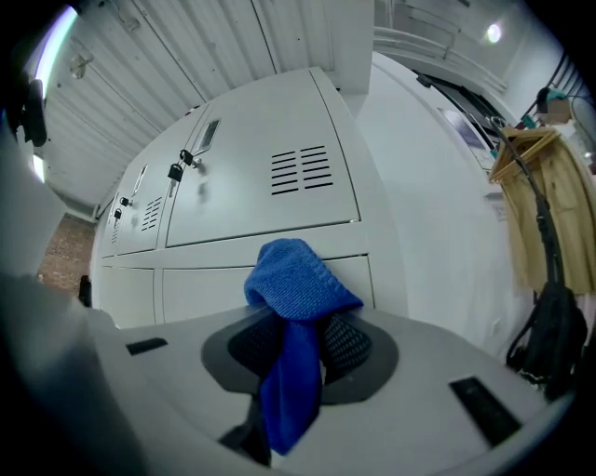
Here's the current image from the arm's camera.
Guess how far the blue cloth seen at (x=292, y=316) is from the lens. Measure in millimetres. Answer: 79 mm
need distance the blue cloth seen at (x=292, y=316) to the vented door seen at (x=270, y=181)
Measure in millimetres. Answer: 135 mm
Less than 200 mm between the lens and the vented door seen at (x=270, y=181)? Answer yes or no. Answer: yes
Find the real distance, not the image one, between the surface at (x=285, y=192) and the surface at (x=261, y=267). Measure in millimetres. Answer: 82 mm
depth of the surface at (x=227, y=246)
Measure in millimetres. Answer: 141 mm
The surface at (x=248, y=239) to the surface at (x=227, y=246), how far? Measure in millimetres. Answer: 26 mm
what is distance of the surface at (x=248, y=239) to the camera
Measure in millimetres. Answer: 138 mm
